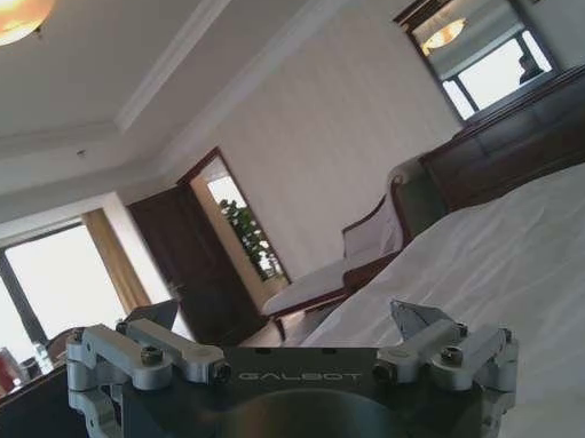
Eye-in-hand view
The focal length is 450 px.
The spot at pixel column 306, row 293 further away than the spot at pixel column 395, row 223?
Yes.
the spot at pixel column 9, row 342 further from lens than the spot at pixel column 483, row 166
Yes.
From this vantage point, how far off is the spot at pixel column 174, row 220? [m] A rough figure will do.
5.1
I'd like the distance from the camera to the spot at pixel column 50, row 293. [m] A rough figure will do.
4.7
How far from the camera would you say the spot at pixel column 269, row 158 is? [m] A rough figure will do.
4.5
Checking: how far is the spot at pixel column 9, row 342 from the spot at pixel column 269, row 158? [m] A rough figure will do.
3.1
